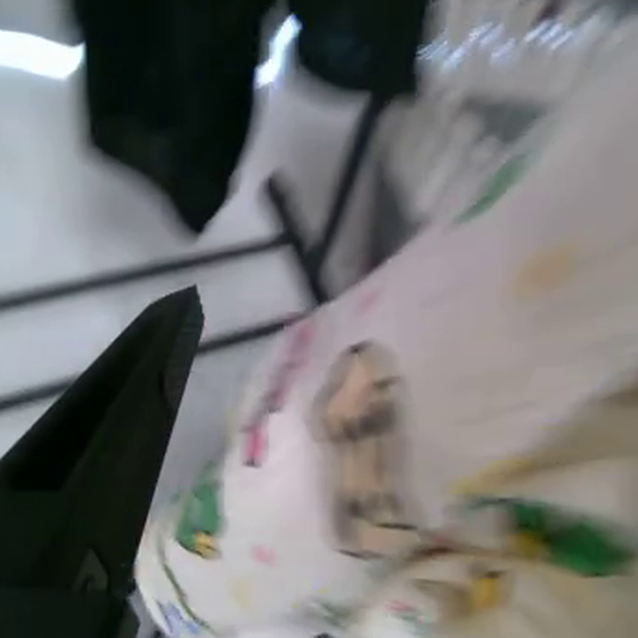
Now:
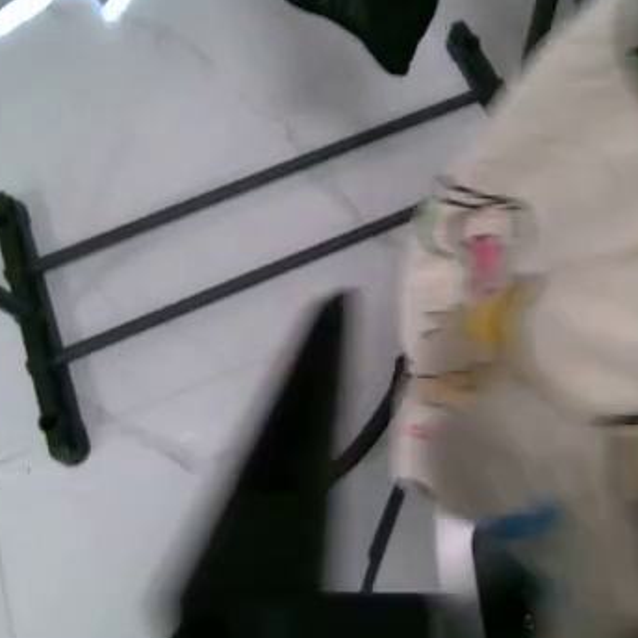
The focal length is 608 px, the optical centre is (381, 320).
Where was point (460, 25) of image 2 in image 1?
[279, 172]
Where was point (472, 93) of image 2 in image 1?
[276, 238]
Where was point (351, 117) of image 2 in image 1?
[155, 244]
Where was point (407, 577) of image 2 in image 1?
out of view
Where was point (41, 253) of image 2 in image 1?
out of view
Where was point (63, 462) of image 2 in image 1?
out of view
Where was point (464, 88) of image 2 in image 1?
[270, 232]
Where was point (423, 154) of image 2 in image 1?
[223, 289]
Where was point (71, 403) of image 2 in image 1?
out of view
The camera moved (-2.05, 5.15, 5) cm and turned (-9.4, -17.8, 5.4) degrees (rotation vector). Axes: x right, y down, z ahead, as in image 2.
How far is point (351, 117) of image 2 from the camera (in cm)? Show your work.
In image 1: (155, 244)
Lens distortion: small
With the camera's turn undone = (155, 244) rotated by (9.4, 17.8, -5.4) degrees = (339, 160)
Shift in y = 160 − 117 = 43 px
Pixels from centre = 160 − 320 = -160 px
Depth = (focal length × move down − pixels from centre × move ahead) ÷ shift = (608 × 5.15 − (-160) × 5) ÷ 43 = (3131.2 − (-800)) ÷ 43 = 3931.2 ÷ 43 = 91.4 cm
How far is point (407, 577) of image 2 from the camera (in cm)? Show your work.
In image 1: out of view, so can't triangulate
Estimated depth ≈ 70.4 cm
